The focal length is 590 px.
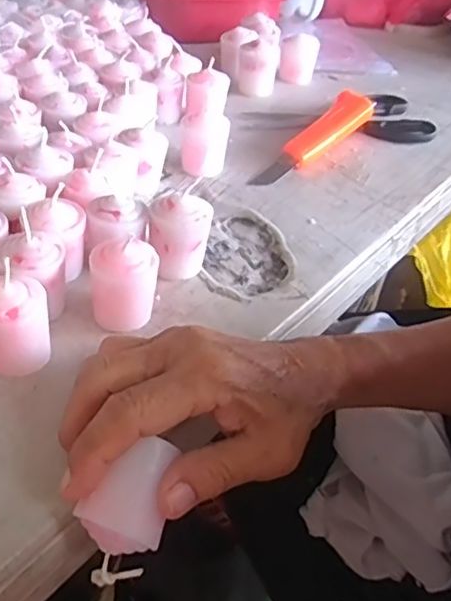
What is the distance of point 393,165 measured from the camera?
534 mm

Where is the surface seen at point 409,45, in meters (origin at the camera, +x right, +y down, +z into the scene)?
(0.231, -0.329, 0.799)

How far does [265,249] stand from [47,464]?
22.4 cm

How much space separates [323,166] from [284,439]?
0.311 m

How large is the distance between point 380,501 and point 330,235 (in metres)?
0.186

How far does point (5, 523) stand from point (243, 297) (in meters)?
0.196

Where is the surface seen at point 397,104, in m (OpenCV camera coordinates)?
(0.166, -0.195, 0.615)

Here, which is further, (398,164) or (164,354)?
(398,164)

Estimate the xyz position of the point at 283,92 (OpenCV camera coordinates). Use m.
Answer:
(0.057, -0.218, 0.629)

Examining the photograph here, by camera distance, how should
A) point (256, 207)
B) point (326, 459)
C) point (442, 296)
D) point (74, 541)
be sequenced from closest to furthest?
point (74, 541), point (256, 207), point (326, 459), point (442, 296)

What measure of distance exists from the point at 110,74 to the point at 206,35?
225 mm

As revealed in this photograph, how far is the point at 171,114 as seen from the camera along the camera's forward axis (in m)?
0.539

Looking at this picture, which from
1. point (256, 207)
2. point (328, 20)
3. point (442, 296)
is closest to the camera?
point (256, 207)

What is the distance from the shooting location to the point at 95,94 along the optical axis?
493mm

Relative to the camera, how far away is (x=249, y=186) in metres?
0.476

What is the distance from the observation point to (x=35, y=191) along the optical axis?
359 millimetres

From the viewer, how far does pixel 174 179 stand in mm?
477

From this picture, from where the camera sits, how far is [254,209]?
1.485ft

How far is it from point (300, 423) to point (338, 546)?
22.1 centimetres

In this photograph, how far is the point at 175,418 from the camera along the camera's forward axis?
0.248 m

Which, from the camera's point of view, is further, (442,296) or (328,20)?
(328,20)

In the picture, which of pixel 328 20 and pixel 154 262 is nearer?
pixel 154 262

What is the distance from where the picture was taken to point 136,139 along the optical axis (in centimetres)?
43.4
